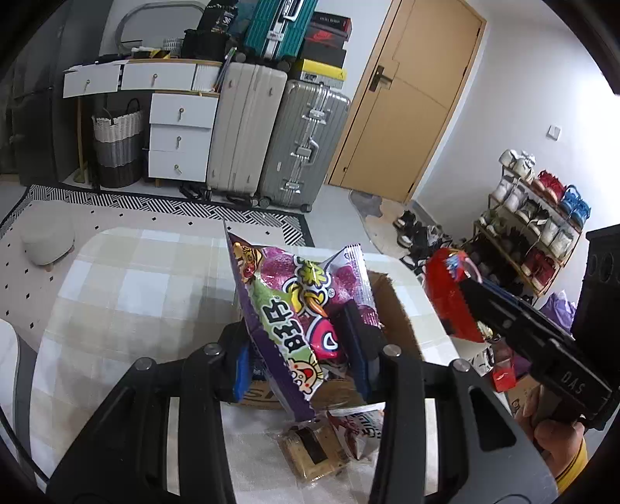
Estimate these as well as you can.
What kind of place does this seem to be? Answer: A room in a home
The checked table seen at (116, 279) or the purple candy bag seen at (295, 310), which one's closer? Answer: purple candy bag
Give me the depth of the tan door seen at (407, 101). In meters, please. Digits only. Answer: 1.93
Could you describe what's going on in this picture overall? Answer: A black gripper holds a colourful purple snack bag above a table with a checked cover, where a cardboard box and other small packets sit. At the right edge, a hand grips a black device near a red object. Behind the table are suitcases, white drawers, a closed door and a rack full of shoes.
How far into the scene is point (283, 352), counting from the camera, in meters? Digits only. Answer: 0.09
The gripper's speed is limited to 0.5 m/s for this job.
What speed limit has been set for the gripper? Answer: The gripper's speed is limited to 0.5 m/s.
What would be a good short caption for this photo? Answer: Gripper lifting a purple snack bag
